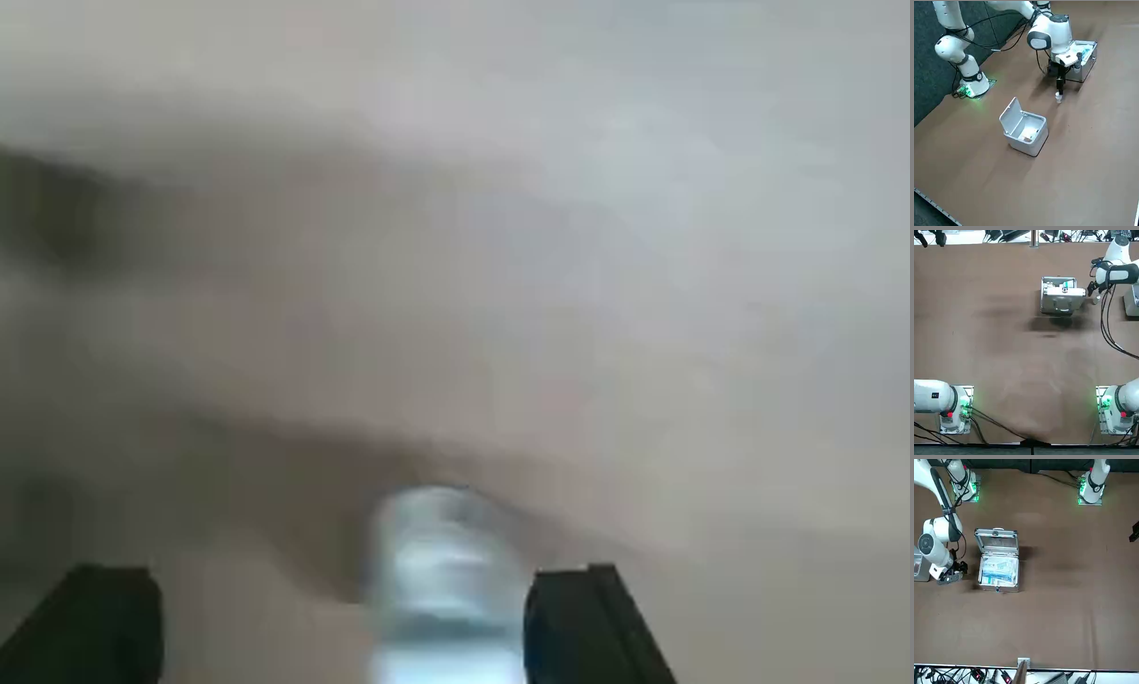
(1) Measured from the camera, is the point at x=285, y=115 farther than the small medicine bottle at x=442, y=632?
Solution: yes
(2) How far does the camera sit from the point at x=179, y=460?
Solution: 21.8 centimeters
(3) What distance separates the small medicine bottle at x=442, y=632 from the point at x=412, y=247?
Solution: 8.8 centimeters
